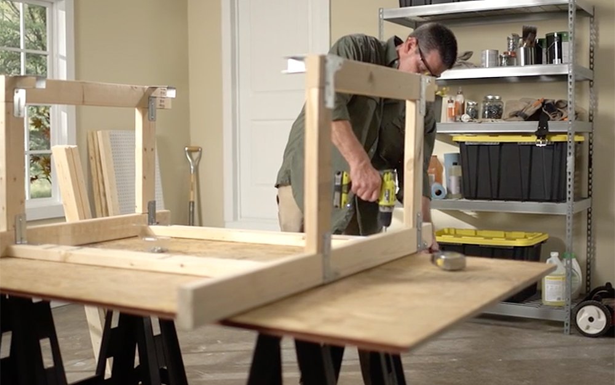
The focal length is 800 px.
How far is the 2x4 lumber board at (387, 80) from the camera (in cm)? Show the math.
Edge pixels: (326, 80), (436, 86)
True span ≈ 28.4 cm
Span in the image = sqrt((436 - 326)^2 + (86 - 80)^2) = 110 px
Depth = focal length * true span / span in the image = 800 * 28.4 / 110 = 206.5 cm
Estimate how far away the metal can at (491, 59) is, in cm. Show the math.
Edge pixels: (490, 49), (490, 67)
True span ≈ 10.7 cm
Span in the image = 67 - 49 = 18 px
Depth = focal length * true span / span in the image = 800 * 10.7 / 18 = 475.6 cm
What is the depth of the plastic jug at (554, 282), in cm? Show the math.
Edge pixels: (553, 251), (553, 306)
True span ≈ 31.0 cm
Span in the image = 306 - 251 = 55 px
Depth = focal length * true span / span in the image = 800 * 31.0 / 55 = 450.9 cm
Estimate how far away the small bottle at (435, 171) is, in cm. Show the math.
Edge pixels: (433, 155), (433, 183)
True span ≈ 17.7 cm
Span in the image = 183 - 155 = 28 px
Depth = focal length * true span / span in the image = 800 * 17.7 / 28 = 505.7 cm
